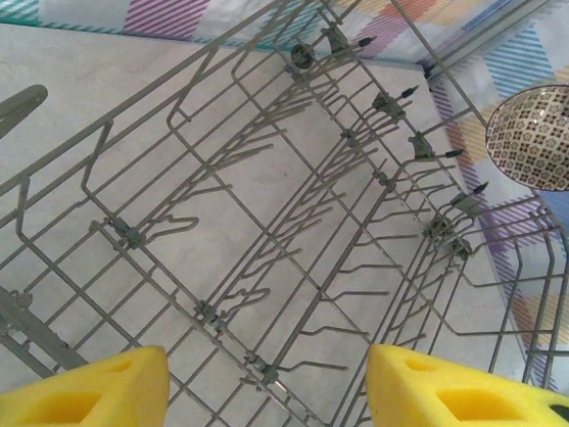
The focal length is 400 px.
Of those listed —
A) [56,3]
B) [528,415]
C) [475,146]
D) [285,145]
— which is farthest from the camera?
[475,146]

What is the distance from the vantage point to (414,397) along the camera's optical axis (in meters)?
0.067

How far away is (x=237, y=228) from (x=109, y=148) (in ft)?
0.524

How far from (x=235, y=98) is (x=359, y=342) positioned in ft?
1.123

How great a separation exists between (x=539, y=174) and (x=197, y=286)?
382 mm

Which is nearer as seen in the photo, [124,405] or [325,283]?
[124,405]

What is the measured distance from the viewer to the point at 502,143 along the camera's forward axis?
0.447 m

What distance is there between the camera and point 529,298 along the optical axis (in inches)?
29.30

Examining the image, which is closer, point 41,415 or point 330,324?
point 41,415

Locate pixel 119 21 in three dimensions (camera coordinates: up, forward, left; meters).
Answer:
(0.219, 0.447, 0.189)

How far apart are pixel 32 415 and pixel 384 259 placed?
53.3 centimetres

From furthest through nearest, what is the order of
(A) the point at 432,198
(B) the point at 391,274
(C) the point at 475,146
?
(C) the point at 475,146, (A) the point at 432,198, (B) the point at 391,274

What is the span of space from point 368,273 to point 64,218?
0.371m

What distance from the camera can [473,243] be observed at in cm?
69.0

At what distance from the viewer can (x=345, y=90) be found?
628mm

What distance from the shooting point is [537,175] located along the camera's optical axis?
440 millimetres

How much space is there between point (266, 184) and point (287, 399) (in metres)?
0.245

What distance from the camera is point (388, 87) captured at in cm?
69.6

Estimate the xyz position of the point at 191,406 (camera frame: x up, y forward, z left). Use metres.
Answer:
(-0.182, 0.372, 0.088)

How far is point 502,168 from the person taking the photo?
448 millimetres

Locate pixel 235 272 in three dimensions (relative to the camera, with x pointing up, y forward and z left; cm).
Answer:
(-6.4, 43.8, 5.4)

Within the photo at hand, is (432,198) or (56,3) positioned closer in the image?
(56,3)

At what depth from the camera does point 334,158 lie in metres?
0.555
